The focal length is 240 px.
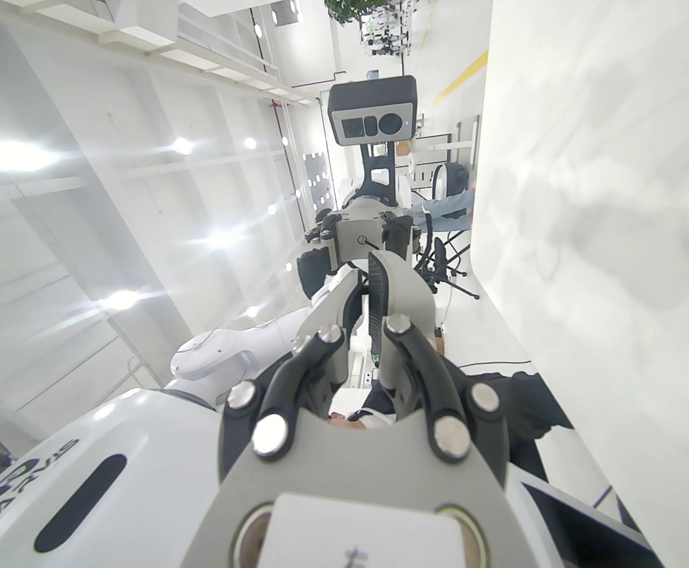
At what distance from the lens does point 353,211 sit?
0.222m

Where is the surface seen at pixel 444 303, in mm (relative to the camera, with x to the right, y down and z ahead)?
(1394, 662, 4217)

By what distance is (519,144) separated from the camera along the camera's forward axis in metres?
0.298

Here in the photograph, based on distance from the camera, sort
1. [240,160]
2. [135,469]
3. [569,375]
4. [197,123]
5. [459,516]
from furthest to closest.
[240,160] > [197,123] > [135,469] > [569,375] > [459,516]

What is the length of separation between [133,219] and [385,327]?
492.8 cm

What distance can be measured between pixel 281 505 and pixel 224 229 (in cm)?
561.9

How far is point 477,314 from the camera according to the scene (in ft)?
8.694

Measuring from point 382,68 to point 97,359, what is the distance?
760.1 centimetres

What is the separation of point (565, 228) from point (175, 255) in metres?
5.085

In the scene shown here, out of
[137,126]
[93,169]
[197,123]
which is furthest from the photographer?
[197,123]

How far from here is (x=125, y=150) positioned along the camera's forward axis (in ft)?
11.584

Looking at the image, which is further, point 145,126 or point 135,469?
point 145,126

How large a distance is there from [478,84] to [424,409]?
2943 mm

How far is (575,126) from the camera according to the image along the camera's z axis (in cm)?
20.7

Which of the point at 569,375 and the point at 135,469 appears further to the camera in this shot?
the point at 135,469

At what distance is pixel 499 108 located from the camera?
35.1 cm

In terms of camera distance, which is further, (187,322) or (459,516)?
(187,322)

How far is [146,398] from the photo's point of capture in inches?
13.37

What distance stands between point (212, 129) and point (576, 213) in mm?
6127

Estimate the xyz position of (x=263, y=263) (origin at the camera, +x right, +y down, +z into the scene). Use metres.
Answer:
(-2.435, -0.040, 5.739)

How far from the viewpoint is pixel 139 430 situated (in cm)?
29.6

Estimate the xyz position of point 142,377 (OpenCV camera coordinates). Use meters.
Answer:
(-3.597, 1.821, 3.890)

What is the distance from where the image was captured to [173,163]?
13.156 ft
